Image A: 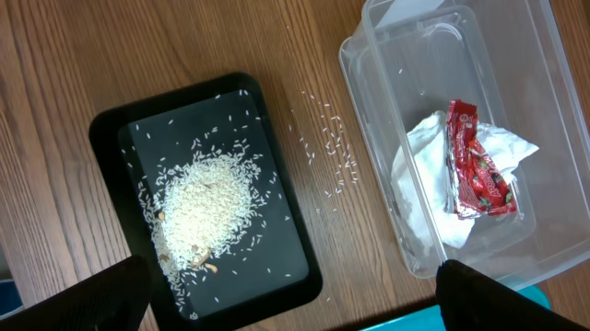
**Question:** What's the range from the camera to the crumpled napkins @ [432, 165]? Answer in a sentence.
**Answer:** The z-distance from the camera to the crumpled napkins @ [432, 165] is 13.7 inches.

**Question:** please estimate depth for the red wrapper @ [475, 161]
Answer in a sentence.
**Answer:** The red wrapper @ [475, 161] has a depth from the camera of 13.1 inches.

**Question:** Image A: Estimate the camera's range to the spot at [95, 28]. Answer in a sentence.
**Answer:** The picture puts the spot at [95, 28] at a depth of 13.6 inches.

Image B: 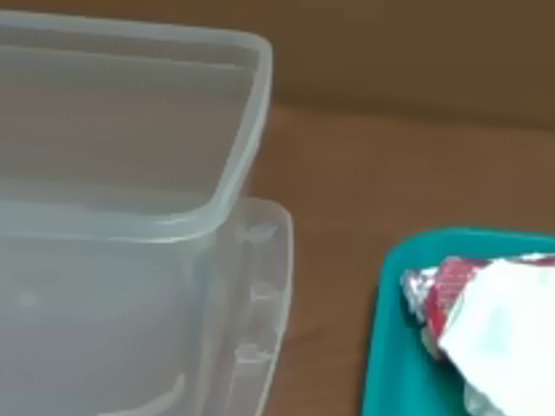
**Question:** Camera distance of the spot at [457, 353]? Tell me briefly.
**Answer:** The depth at the spot at [457, 353] is 13.3 inches.

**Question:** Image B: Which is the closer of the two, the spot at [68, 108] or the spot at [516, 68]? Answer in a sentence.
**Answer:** Comparing the spot at [68, 108] and the spot at [516, 68], the smaller distance from the camera belongs to the spot at [68, 108].

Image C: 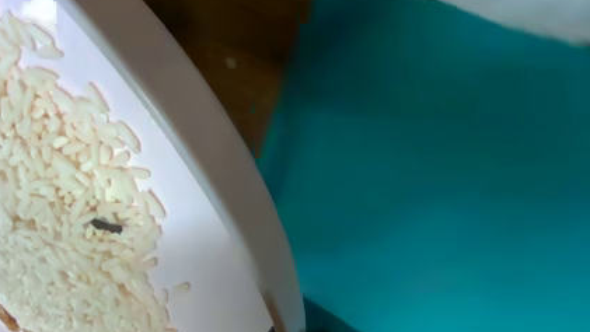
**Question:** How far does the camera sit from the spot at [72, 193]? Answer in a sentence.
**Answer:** Measured from the camera, the spot at [72, 193] is 4.2 inches away.

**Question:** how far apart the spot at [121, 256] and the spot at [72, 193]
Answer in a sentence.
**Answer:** The real-world distance between the spot at [121, 256] and the spot at [72, 193] is approximately 0.8 inches.

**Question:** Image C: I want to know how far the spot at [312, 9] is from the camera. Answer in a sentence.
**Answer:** In camera coordinates, the spot at [312, 9] has a depth of 8.7 inches.

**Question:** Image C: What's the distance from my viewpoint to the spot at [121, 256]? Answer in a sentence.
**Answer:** The camera sees the spot at [121, 256] at a depth of 4.5 inches.

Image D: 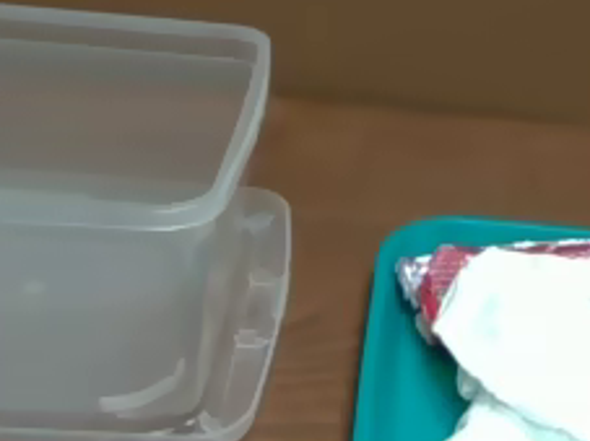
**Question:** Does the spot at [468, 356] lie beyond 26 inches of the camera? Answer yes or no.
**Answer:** no

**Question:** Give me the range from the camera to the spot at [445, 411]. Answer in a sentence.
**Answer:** Along the camera's viewing axis, the spot at [445, 411] is 13.3 inches out.

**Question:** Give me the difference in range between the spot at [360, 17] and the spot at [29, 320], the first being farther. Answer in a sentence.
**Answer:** The range offset of the spot at [360, 17] beyond the spot at [29, 320] is 10.8 inches.

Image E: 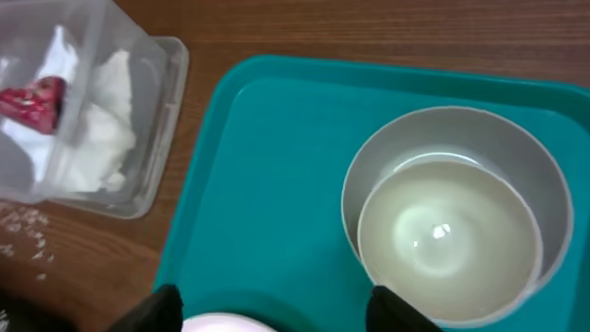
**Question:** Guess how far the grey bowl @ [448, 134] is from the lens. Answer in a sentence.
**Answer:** The distance from the camera to the grey bowl @ [448, 134] is 9.0 inches.

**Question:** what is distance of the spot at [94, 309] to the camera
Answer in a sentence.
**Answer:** The camera is separated from the spot at [94, 309] by 12.8 inches.

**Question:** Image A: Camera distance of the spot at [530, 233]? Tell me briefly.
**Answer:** The spot at [530, 233] is at a depth of 15.7 inches.

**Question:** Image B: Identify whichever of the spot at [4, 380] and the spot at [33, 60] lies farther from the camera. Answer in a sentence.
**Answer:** Seen from the camera, of the spot at [4, 380] and the spot at [33, 60] the further one is the spot at [33, 60].

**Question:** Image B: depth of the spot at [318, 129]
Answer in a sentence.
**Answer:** The camera is separated from the spot at [318, 129] by 23.1 inches.

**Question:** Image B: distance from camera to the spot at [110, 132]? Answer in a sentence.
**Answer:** The spot at [110, 132] appears at a camera distance of 18.0 inches.

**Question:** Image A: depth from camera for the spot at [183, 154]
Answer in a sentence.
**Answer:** The range from the camera to the spot at [183, 154] is 13.9 inches.

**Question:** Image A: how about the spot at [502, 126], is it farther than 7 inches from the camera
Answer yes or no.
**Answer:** yes

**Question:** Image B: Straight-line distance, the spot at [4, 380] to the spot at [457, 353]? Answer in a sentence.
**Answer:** As the crow flies, the spot at [4, 380] to the spot at [457, 353] is 6.5 inches.

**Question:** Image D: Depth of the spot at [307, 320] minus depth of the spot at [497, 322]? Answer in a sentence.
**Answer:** From the camera, the spot at [307, 320] is more distant than the spot at [497, 322] by 2.3 inches.

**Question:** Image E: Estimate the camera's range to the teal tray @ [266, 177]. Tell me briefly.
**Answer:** The teal tray @ [266, 177] is at a depth of 11.8 inches.

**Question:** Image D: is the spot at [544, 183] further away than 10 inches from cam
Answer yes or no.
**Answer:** yes

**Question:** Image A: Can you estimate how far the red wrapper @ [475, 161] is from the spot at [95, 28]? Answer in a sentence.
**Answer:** distance from the spot at [95, 28] to the red wrapper @ [475, 161] is roughly 18.1 inches

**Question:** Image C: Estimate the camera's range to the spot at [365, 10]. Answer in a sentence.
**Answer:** The range from the camera to the spot at [365, 10] is 8.2 inches.

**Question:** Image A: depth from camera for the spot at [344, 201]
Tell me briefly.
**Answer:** The depth of the spot at [344, 201] is 15.0 inches.

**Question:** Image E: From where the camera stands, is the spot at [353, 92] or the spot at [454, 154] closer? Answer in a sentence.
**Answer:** Between the spot at [353, 92] and the spot at [454, 154], the one closer to the camera is the spot at [454, 154].

